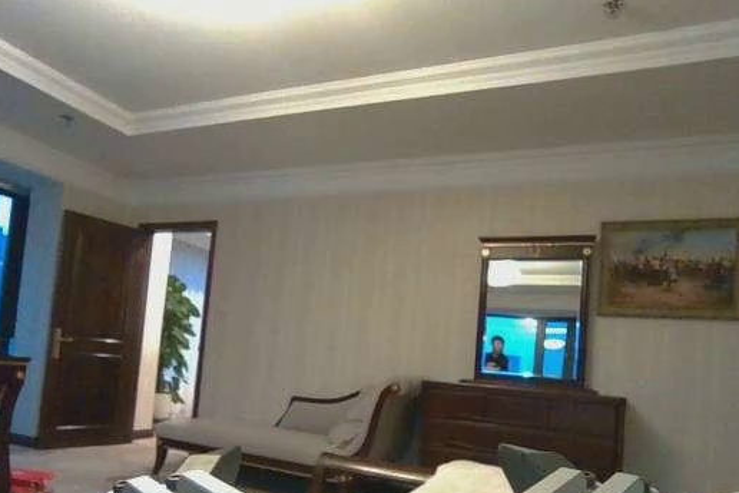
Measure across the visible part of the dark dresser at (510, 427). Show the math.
Real size: about 110.3 cm
Opposite edges: (422, 421), (622, 436)
Size in pixels = sqrt((622 - 422)^2 + (436 - 421)^2) = 201 px
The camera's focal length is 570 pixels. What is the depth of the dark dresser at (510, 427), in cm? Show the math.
Depth = focal length * real size / size in pixels = 570 * 110.3 / 201 = 312.8 cm
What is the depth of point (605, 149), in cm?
359.8
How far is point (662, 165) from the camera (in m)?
3.45
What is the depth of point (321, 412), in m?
4.16
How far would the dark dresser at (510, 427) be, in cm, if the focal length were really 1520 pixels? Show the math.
Depth = focal length * real size / size in pixels = 1520 * 110.3 / 201 = 834.1 cm
